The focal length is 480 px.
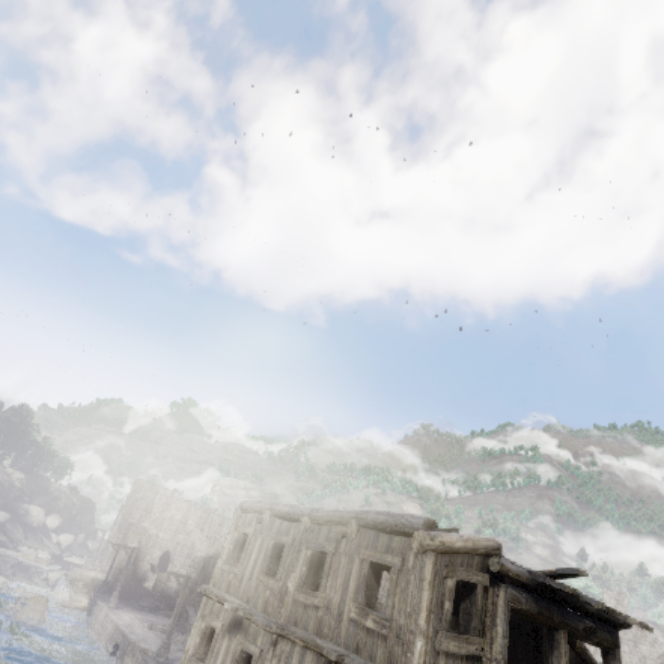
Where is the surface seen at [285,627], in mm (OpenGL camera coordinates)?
(-1289, -7403, -12447)

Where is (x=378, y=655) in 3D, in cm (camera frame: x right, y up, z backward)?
(83, -649, -1017)

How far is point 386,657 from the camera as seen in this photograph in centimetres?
1001

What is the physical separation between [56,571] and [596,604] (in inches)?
2660

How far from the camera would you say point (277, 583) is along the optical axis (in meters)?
13.6

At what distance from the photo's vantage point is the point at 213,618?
49.7 feet

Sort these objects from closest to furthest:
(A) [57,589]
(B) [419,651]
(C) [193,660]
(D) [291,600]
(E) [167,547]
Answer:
(B) [419,651]
(D) [291,600]
(C) [193,660]
(A) [57,589]
(E) [167,547]

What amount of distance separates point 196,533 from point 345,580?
2766 inches

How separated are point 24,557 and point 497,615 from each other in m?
65.3

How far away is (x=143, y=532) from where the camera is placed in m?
61.7

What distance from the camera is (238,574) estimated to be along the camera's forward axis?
1530cm

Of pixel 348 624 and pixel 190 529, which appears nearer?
pixel 348 624

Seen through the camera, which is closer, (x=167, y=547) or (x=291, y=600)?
(x=291, y=600)

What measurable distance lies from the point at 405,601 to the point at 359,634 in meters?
1.49

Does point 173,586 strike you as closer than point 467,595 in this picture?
No

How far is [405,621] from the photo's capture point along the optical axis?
32.8 ft

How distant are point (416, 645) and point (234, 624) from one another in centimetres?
697

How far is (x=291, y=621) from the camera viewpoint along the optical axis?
12.6m

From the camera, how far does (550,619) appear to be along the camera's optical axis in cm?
1184

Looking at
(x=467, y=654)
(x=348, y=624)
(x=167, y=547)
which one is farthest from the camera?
(x=167, y=547)

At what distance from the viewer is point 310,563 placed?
13.1 meters

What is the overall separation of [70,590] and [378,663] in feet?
176

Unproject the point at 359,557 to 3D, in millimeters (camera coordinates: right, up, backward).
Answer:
(526, -5322, -11774)
